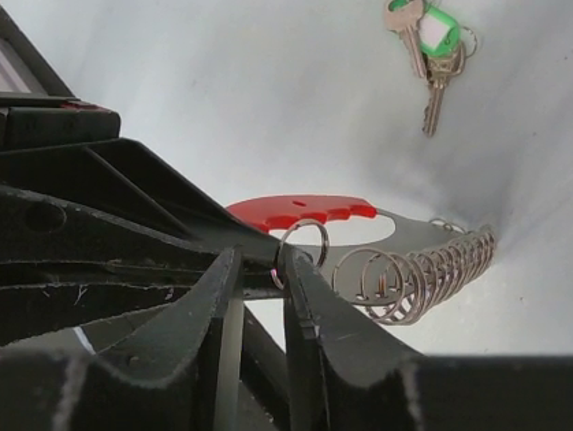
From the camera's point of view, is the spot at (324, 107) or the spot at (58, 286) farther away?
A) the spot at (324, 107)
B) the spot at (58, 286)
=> A
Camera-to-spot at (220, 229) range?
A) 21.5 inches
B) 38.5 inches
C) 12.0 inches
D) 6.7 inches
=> D
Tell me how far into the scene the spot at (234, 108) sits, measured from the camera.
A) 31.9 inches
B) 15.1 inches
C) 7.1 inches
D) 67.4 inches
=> B
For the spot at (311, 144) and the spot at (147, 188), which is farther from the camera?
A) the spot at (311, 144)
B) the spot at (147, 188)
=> A
